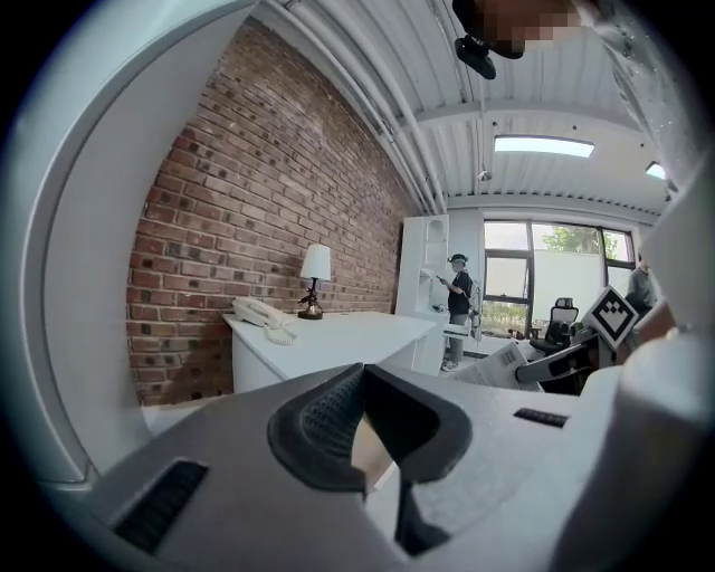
**How far is the spot at pixel 512,261 beyond the spot at pixel 250,278 as seen from the camera? (in cm) Digits only.**
176.7

**How far is the spot at pixel 353,129 beyond the spot at pixel 228,273 as seen from the camera? (in cm) Digits only.**
54.1

**How far is the spot at pixel 444,162 beyond the spot at pixel 303,360 as seen from the camera? (in cm) Digits only.**
161.1

**Please give distance of the spot at pixel 303,360 from the spot at pixel 512,261. (in cm) Digits only.**
362.9

**I want to know how far the spot at pixel 497,382 is from the spot at pixel 444,162. (in cm) Digits only.**
277.5

**If I'm looking through this camera, how far away is the spot at pixel 497,382? (in cm) Digits only.**
19.6

